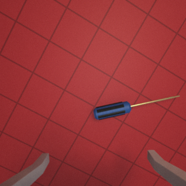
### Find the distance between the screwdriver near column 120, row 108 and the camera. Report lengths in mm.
184

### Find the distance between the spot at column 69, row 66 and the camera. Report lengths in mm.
194

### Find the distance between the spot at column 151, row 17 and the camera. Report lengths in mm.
186

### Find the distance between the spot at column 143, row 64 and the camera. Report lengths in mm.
194

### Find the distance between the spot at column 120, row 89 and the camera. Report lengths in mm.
198

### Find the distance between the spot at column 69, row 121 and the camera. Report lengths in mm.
204

